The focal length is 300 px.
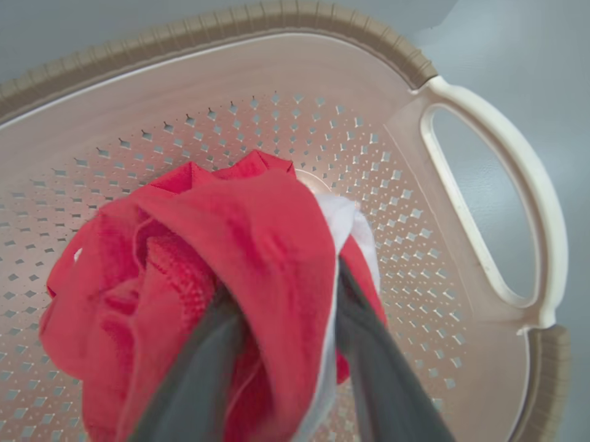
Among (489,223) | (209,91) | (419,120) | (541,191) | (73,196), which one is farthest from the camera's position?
(489,223)

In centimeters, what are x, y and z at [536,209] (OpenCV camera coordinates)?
(6.9, -0.3, 8.3)

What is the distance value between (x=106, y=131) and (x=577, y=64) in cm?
48.1

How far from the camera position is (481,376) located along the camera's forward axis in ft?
0.397

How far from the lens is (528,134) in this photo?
11.81 inches

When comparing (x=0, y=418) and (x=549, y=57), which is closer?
(x=0, y=418)

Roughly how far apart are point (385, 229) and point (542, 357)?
0.275ft

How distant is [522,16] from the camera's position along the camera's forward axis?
329 mm

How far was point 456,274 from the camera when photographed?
12.6cm

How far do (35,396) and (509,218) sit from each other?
15.68 inches

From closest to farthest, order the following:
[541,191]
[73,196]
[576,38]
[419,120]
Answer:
[541,191], [419,120], [73,196], [576,38]

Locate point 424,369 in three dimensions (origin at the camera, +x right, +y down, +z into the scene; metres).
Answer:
(0.067, 0.076, 0.152)

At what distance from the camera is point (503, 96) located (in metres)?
0.306

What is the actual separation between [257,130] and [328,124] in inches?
1.71

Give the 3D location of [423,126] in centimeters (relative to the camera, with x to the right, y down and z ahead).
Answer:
(4.9, -3.6, 11.3)

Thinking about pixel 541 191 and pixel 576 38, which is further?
pixel 576 38

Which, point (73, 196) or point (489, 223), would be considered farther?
point (489, 223)

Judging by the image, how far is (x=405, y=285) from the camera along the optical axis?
0.160 m

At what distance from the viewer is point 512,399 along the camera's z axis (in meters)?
0.107

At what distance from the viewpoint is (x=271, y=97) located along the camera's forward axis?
15.0 centimetres

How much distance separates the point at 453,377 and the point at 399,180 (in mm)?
93

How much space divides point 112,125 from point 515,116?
14.27 inches

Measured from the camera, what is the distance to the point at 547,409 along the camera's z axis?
97 millimetres
